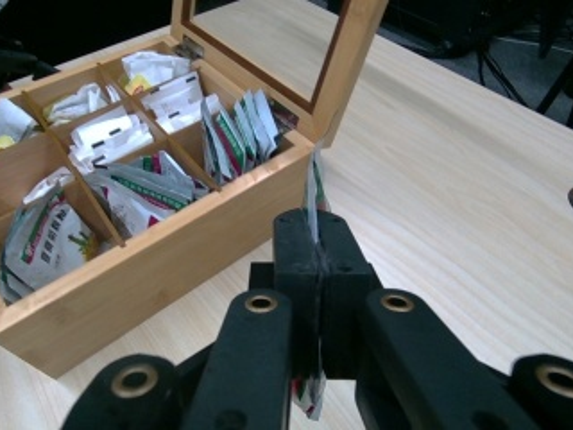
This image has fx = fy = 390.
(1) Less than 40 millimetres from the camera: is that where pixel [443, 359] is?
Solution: No.
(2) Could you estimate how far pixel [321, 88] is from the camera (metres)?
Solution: It's 0.274 metres away.
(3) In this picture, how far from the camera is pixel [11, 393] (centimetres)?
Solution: Roughly 24.5 centimetres.
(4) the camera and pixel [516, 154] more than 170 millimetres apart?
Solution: Yes.
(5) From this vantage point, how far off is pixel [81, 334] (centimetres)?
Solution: Maybe 23.9 centimetres.
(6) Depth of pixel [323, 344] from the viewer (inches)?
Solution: About 3.2 inches.
